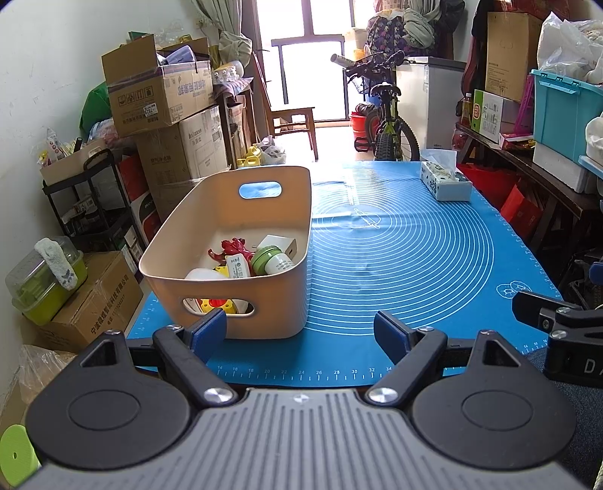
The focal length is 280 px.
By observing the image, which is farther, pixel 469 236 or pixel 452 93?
pixel 452 93

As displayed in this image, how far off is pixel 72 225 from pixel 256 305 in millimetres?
1161

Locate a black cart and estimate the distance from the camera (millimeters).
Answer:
(90, 210), 947 millimeters

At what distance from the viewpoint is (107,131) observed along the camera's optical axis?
0.958 meters

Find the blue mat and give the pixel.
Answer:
(407, 248)

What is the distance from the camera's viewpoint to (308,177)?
1.530 feet

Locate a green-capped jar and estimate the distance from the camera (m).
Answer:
(270, 260), 0.384 m

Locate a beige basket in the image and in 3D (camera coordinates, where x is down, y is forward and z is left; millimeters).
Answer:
[286, 301], at (55, 286, 17)

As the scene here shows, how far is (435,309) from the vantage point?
348mm

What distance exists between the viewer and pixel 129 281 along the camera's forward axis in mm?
976

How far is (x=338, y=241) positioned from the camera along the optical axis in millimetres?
495

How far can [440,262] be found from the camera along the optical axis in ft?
1.392

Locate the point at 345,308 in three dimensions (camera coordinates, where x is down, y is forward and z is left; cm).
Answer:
(8.1, 36.9, -5.8)

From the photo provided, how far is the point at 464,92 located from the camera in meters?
1.163

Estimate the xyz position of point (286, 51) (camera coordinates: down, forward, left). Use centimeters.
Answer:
(-224.6, 265.6, 18.0)

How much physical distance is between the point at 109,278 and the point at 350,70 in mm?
1448

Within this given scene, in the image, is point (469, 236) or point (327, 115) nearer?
point (469, 236)

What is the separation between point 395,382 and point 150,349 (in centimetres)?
8.2

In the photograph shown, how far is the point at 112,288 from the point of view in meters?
0.865

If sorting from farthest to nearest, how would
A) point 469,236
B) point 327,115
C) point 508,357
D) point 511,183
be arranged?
point 327,115, point 511,183, point 469,236, point 508,357

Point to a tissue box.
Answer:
(445, 181)

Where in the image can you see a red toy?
(234, 247)

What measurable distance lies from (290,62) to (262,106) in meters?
1.275
